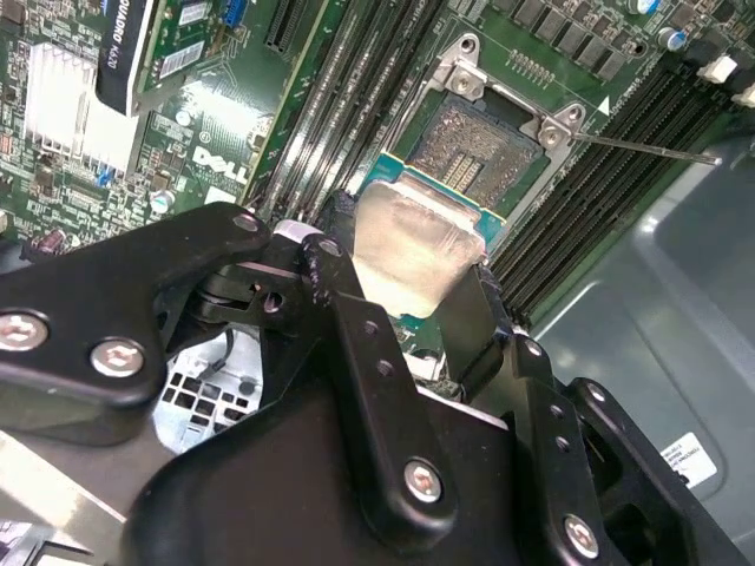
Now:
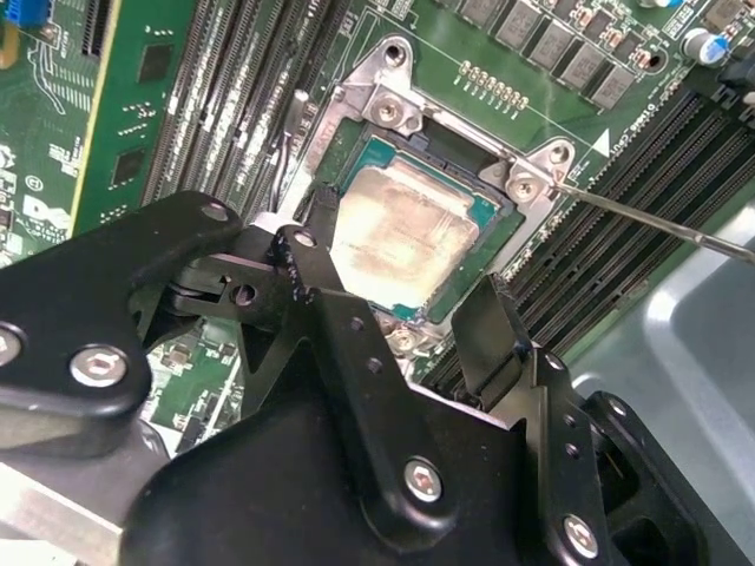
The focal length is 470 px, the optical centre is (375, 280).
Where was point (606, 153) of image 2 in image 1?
[607, 113]
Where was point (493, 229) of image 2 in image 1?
[528, 169]
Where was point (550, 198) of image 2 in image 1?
[568, 145]
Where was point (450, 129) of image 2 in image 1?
[502, 95]
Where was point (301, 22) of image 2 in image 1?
[407, 24]
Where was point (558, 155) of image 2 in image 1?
[574, 114]
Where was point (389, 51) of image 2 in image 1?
[464, 43]
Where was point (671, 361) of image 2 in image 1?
[654, 261]
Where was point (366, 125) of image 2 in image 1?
[445, 93]
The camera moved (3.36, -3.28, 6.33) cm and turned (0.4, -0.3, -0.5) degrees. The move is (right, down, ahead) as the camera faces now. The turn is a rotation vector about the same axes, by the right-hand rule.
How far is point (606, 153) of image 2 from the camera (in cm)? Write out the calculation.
Same point in image 1: (607, 113)
Lens distortion: small
Corrected for the turn = (607, 113) rotated by (-0.4, 0.3, 0.5) degrees = (611, 118)
Disparity in y = 118 - 153 = -35 px
Pixels from centre = 118 - 280 = -162 px
Depth = (focal length · move down - pixels from centre · move ahead) / disparity = (470 · (-3.28) - (-162) · 6.33) / (-35) = (-1541.6 - (-1025.46)) / (-35) = -516.14 / (-35) = 14.7 cm
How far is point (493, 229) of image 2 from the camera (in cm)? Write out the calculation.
Same point in image 1: (528, 169)
Lens distortion: small
Corrected for the turn = (528, 169) rotated by (-0.4, 0.3, 0.5) degrees = (531, 174)
Disparity in y = 174 - 229 = -55 px
Pixels from centre = 174 - 280 = -106 px
Depth = (focal length · move down - pixels from centre · move ahead) / disparity = (470 · (-3.28) - (-106) · 6.33) / (-55) = (-1541.6 - (-670.98)) / (-55) = -870.62 / (-55) = 15.8 cm
